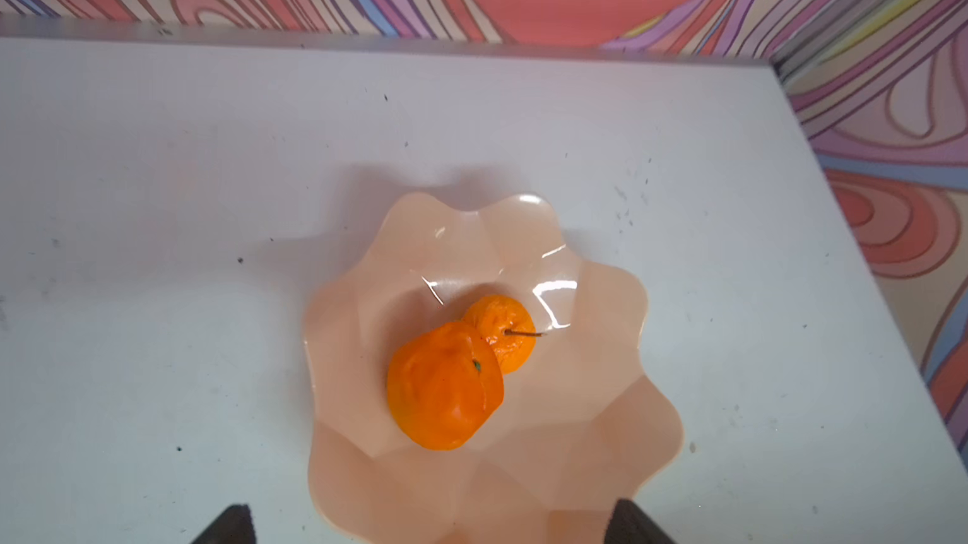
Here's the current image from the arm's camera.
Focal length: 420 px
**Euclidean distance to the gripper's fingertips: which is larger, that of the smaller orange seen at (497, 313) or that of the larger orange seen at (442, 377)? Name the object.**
the smaller orange

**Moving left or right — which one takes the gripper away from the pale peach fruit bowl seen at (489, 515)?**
left

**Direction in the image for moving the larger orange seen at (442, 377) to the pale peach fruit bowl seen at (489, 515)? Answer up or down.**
down

